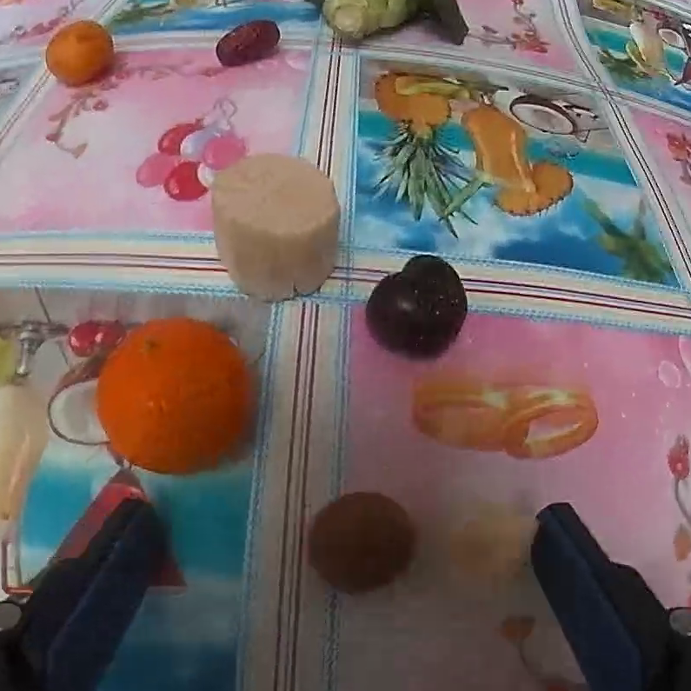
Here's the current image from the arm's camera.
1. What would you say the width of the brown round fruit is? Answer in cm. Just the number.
2.6
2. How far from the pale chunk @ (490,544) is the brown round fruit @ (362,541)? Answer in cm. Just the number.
3.1
